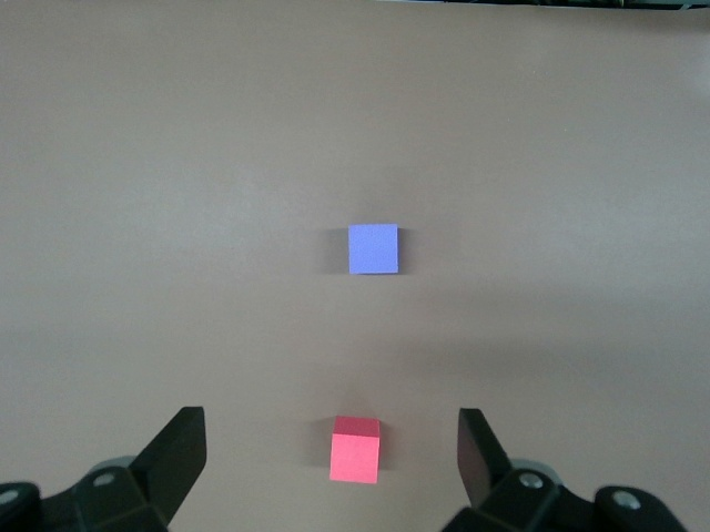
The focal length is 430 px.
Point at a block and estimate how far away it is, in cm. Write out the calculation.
Location: (356, 435)
Edges: (353, 481), (357, 418)
Size in pixels = sqrt((357 - 353)^2 + (481 - 418)^2) = 63 px
Real size ≈ 7.9 cm
Depth = focal length * real size / size in pixels = 430 * 7.9 / 63 = 53.9 cm
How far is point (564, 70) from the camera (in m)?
0.577
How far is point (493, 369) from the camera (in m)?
0.597
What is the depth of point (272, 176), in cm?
59.0
